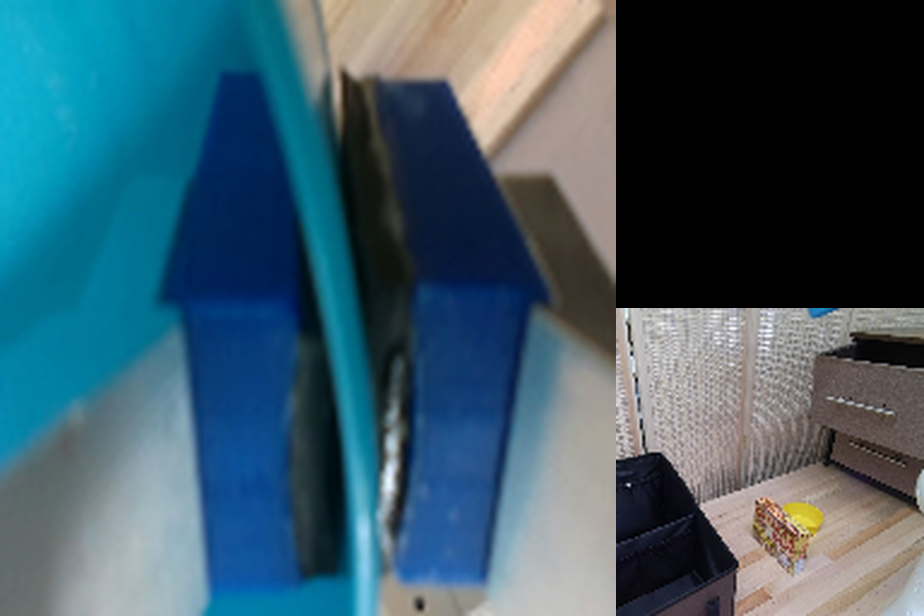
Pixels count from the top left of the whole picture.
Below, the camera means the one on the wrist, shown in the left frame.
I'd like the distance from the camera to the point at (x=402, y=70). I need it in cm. Looks like 67.4 cm.
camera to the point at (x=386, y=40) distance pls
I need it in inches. 25.9 in or so.
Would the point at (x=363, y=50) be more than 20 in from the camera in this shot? yes
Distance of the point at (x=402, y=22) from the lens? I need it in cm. Maybe 65.0 cm.
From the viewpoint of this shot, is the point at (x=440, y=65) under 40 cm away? no
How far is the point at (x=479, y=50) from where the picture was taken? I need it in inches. 26.7 in.
